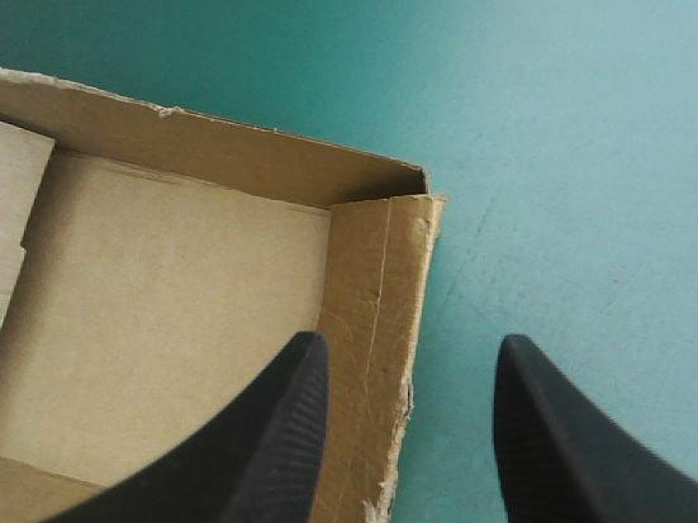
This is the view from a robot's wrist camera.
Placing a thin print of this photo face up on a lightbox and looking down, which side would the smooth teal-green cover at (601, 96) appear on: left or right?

right

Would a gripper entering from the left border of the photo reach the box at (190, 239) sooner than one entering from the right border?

yes

